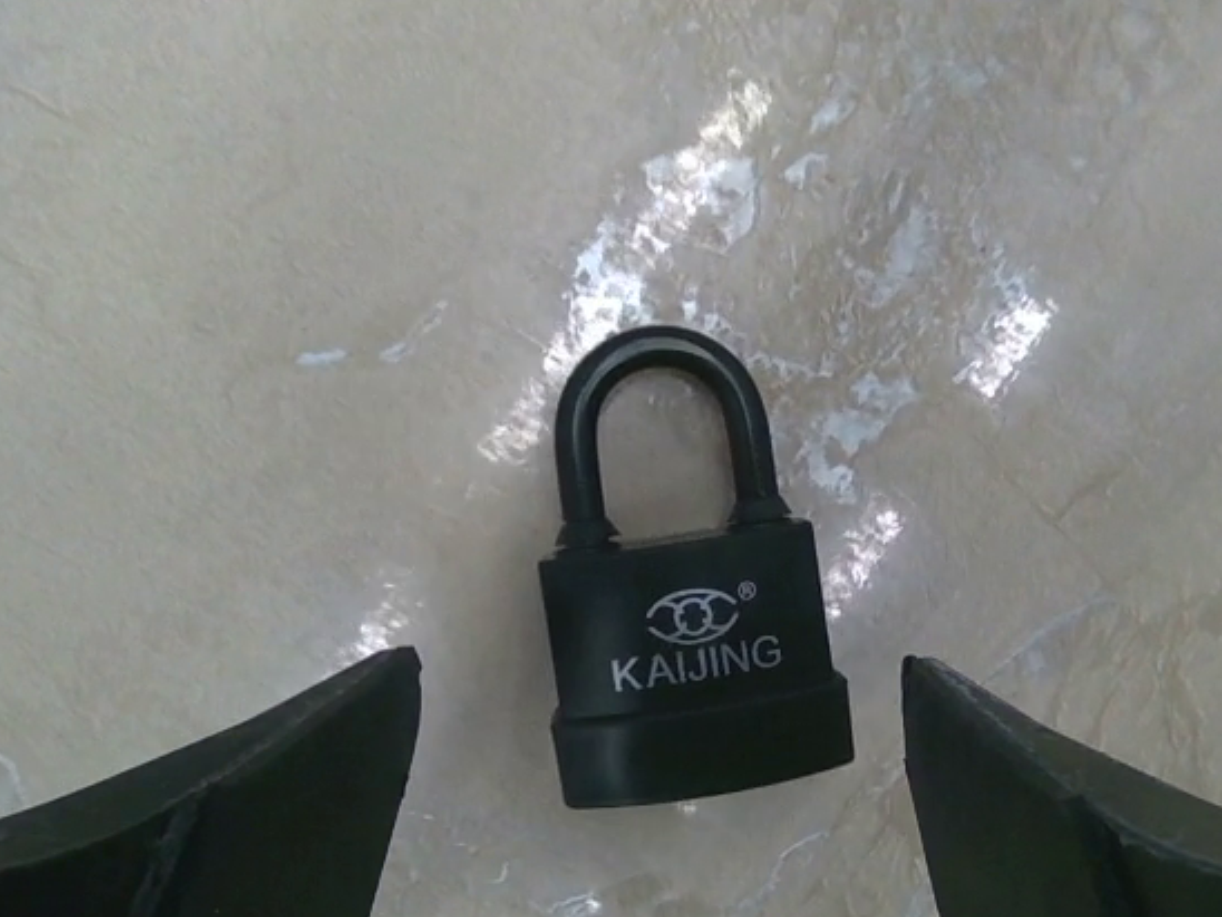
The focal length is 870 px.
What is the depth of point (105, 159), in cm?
16.5
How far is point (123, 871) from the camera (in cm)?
7.1
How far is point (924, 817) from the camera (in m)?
0.132
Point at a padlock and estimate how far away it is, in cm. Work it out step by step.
Pixel: (699, 681)
Edges: (645, 329), (712, 795)
Apparent size = √((712 − 645)² + (795 − 329)²) = 471 px
Real size ≈ 8.8 cm
Distance = focal length × real size ÷ apparent size = 870 × 8.8 ÷ 471 = 16.3 cm
